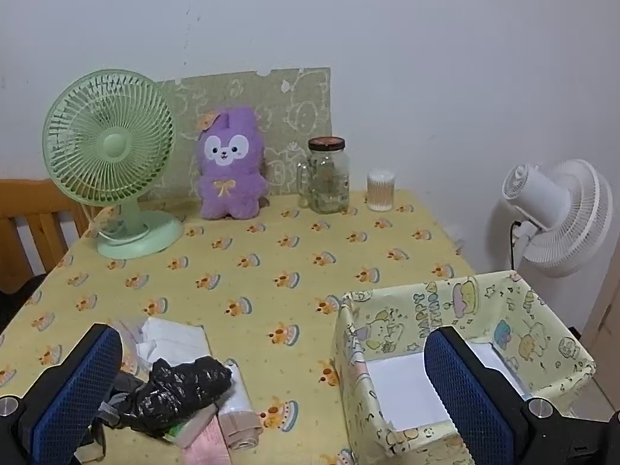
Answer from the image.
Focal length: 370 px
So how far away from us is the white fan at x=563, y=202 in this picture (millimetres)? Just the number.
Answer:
620
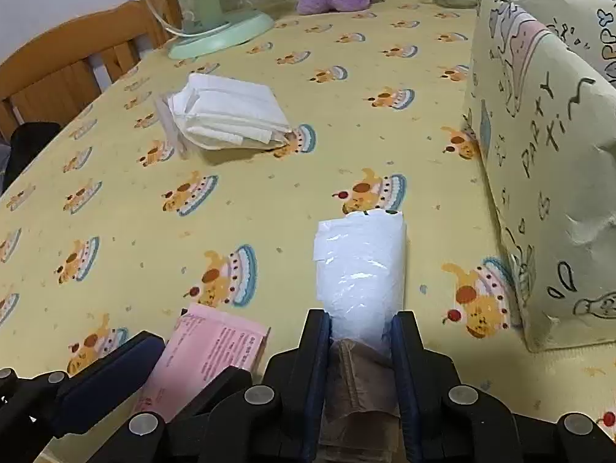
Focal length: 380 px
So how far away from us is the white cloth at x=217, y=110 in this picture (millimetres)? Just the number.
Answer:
213
